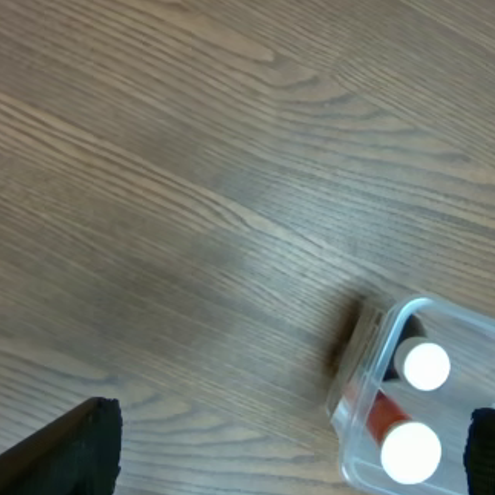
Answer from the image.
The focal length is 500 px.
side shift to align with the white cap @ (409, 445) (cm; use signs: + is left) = -6.7
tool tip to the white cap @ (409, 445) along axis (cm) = 13.1
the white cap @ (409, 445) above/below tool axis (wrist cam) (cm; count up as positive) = -14.9
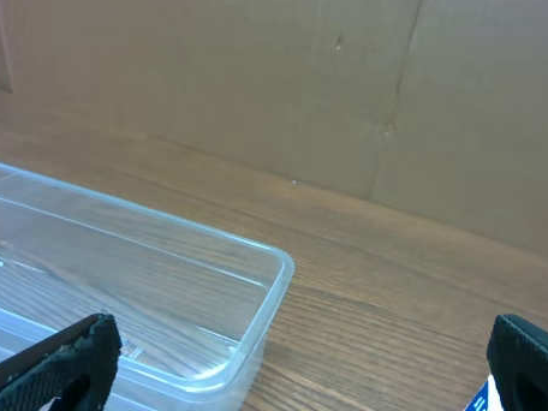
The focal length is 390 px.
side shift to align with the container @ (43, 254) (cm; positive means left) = +24.3
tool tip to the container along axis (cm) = 23.6
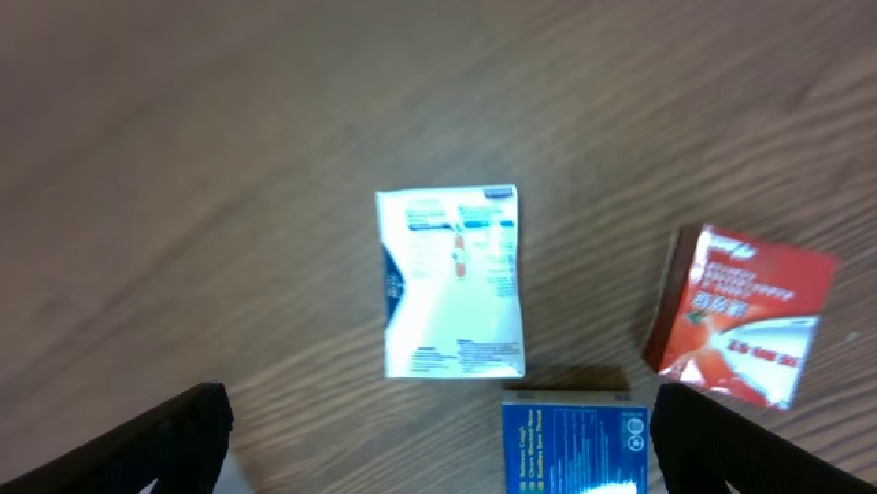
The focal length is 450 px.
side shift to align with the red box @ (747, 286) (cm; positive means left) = -16.9
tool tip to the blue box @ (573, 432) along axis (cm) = 11.3
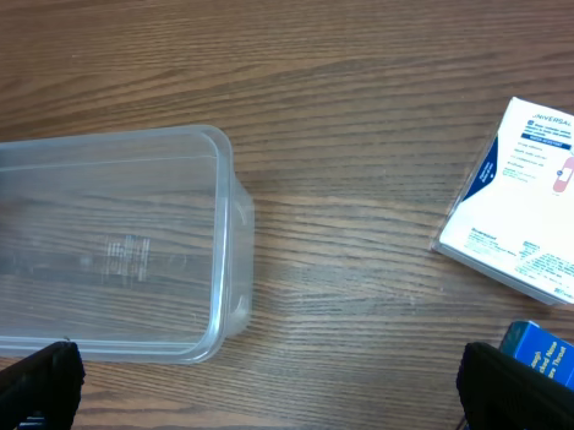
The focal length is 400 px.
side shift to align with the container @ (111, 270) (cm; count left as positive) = +13.1
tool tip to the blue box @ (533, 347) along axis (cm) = 10.6
